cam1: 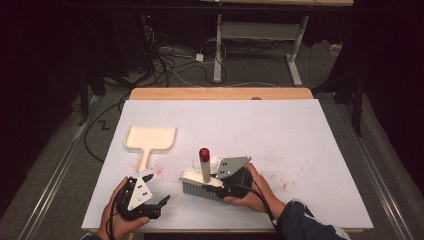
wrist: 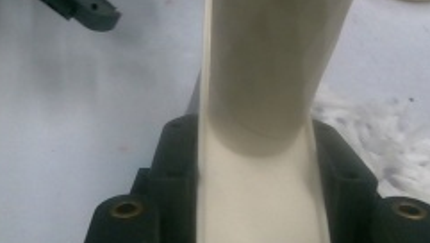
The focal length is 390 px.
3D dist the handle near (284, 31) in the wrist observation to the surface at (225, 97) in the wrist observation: 2.3 cm.
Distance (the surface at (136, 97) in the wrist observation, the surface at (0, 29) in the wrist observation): 9.7 cm.
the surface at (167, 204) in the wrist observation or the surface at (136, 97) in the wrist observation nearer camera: The surface at (167, 204) in the wrist observation.
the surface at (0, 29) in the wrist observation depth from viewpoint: 22.9 cm.
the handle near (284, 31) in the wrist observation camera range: 7.1 cm.
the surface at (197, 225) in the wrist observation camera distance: 8.0 cm.
